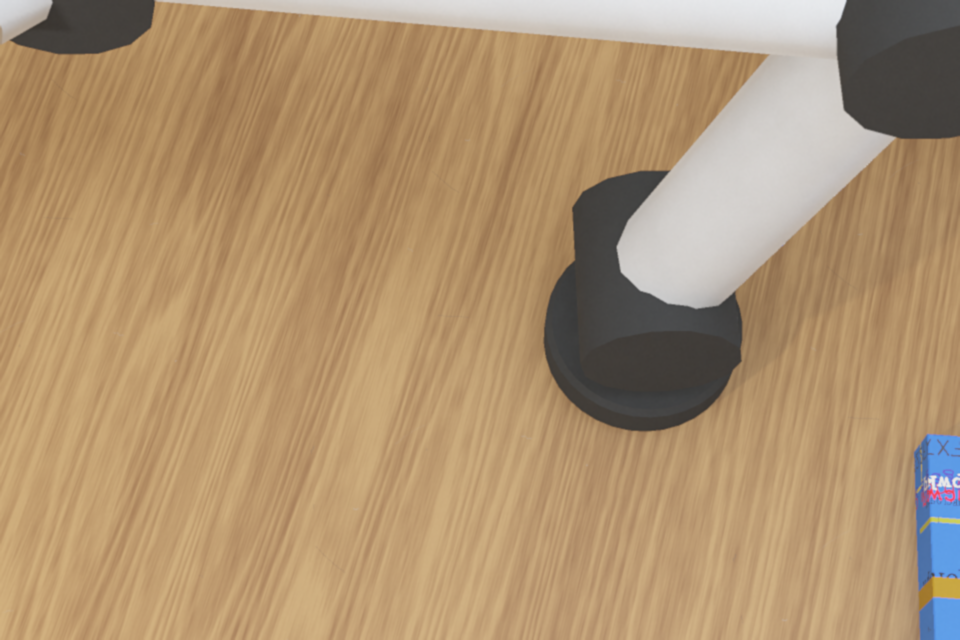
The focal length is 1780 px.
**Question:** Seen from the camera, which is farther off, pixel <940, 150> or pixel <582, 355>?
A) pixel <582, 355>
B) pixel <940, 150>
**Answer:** B

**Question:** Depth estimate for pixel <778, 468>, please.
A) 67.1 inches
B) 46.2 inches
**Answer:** B

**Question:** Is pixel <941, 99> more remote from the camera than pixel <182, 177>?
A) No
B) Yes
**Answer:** A

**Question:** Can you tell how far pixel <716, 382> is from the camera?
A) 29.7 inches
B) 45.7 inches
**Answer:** B

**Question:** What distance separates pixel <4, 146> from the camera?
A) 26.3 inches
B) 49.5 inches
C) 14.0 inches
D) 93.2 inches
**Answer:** B

